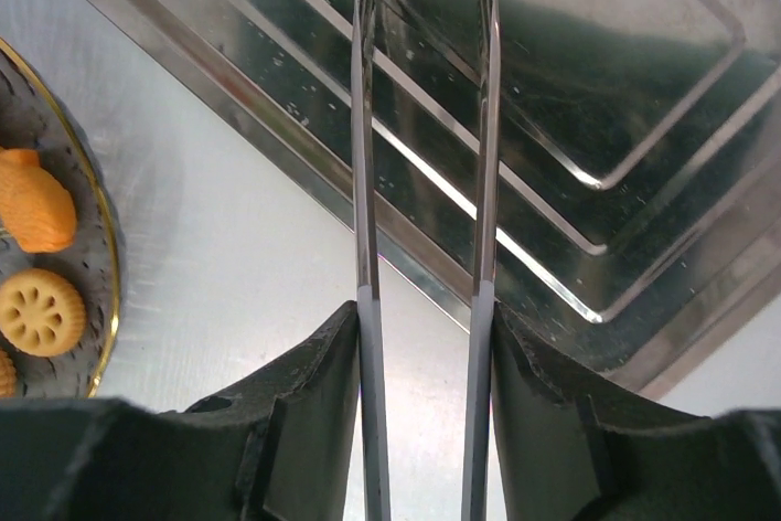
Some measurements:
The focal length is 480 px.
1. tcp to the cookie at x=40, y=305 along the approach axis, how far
4.8 centimetres
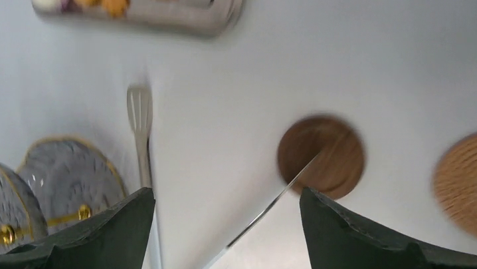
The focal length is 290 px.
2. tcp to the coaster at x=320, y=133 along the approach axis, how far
12.4 centimetres
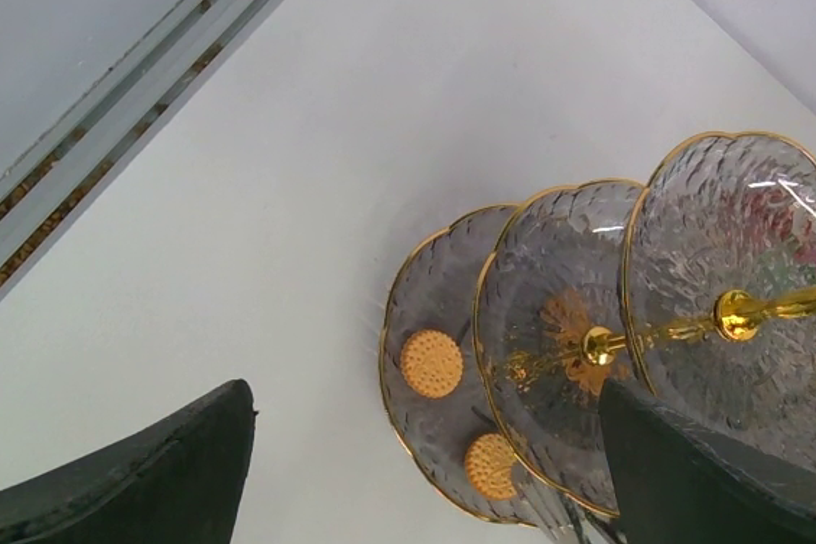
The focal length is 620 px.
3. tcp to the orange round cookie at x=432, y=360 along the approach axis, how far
18.2 centimetres
